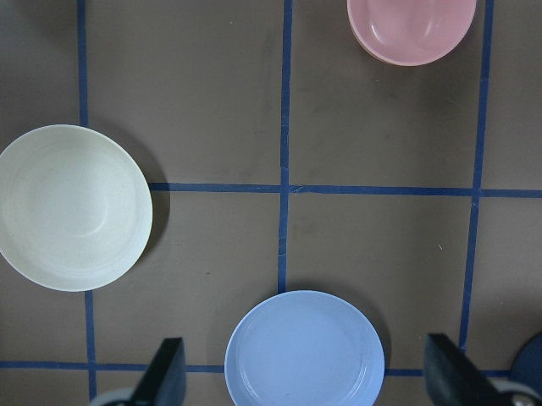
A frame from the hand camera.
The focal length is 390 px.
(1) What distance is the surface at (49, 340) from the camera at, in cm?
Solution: 51.4 centimeters
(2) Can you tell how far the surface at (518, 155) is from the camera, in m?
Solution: 0.483 meters
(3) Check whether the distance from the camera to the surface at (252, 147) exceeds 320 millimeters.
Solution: yes
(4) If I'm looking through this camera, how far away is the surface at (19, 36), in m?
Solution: 0.467 meters
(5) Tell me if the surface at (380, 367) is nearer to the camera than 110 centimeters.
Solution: yes
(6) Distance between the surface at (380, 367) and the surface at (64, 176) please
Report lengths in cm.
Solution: 45.8 centimeters
